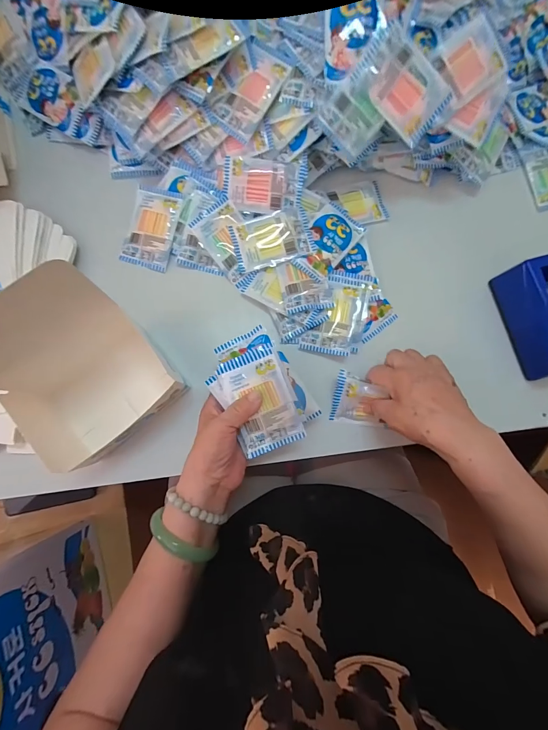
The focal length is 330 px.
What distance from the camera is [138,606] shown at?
0.295 metres

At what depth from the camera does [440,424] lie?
1.055 feet

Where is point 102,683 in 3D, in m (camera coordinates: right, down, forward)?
(-0.142, 0.264, 0.272)

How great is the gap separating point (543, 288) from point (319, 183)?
0.320 meters

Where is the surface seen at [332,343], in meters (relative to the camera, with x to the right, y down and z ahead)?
(0.076, -0.028, 0.423)

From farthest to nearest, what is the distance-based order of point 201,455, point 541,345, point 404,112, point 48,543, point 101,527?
point 101,527 → point 48,543 → point 541,345 → point 404,112 → point 201,455

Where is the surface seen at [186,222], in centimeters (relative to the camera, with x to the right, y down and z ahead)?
(-11.6, -18.8, 43.2)

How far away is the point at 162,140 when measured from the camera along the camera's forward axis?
41.4cm

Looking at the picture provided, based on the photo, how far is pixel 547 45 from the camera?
49.4 centimetres

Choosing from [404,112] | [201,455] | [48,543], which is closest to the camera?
[201,455]

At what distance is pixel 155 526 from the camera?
1.081 ft

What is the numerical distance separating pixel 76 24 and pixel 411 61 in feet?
1.317

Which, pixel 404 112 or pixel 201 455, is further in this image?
pixel 404 112

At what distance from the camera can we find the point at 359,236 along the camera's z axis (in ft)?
1.451

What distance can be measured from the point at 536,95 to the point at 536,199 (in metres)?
0.162

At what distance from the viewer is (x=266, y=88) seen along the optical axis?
0.391 meters

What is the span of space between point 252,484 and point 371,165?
0.485 meters

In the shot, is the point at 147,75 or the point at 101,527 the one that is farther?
the point at 101,527

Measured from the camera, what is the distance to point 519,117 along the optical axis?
0.488 m

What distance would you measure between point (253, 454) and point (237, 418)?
0.175 feet

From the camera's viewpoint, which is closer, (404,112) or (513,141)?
(404,112)

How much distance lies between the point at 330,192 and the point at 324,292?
163mm

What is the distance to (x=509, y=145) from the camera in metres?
0.493
